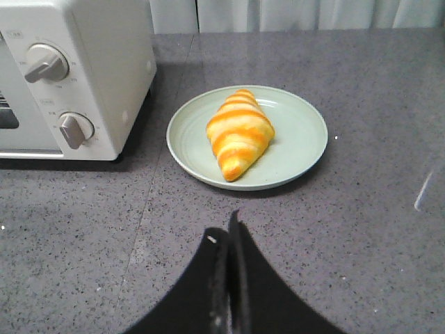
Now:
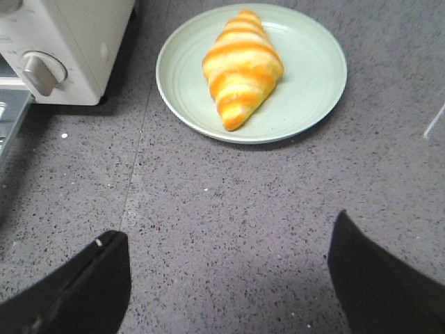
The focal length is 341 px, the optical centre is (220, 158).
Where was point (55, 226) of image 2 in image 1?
[69, 263]
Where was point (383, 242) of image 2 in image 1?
[370, 275]
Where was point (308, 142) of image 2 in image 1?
[298, 191]
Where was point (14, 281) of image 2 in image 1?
[25, 312]
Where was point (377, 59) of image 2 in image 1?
[354, 126]
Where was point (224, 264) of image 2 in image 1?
hidden
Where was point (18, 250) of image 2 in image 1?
[32, 284]
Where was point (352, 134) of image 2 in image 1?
[337, 185]
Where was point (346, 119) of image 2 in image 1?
[331, 172]
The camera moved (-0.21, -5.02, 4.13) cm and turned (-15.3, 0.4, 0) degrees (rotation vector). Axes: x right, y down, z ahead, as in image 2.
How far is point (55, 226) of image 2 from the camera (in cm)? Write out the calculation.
Match in image 1: (69, 263)
Lens distortion: small
With the camera's turn undone = (69, 263) rotated by (15.3, -0.4, 0) degrees = (73, 169)
Shift in y = 169 − 226 = -57 px
Pixels from centre = 169 − 158 = 11 px
Depth = (focal length × move down − pixels from centre × move ahead) ÷ shift = (341 × (-5.02) − 11 × 4.13) ÷ (-57) = (-1711.82 − 45.43) ÷ (-57) = -1757.25 ÷ (-57) = 30.8 cm
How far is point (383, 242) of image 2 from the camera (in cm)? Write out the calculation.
Match in image 1: (370, 275)
Lens distortion: small
With the camera's turn undone = (370, 275) rotated by (15.3, -0.4, 0) degrees = (359, 179)
Shift in y = 179 − 242 = -63 px
Pixels from centre = 179 − 158 = 21 px
Depth = (focal length × move down − pixels from centre × move ahead) ÷ shift = (341 × (-5.02) − 21 × 4.13) ÷ (-63) = (-1711.82 − 86.73) ÷ (-63) = -1798.55 ÷ (-63) = 28.5 cm
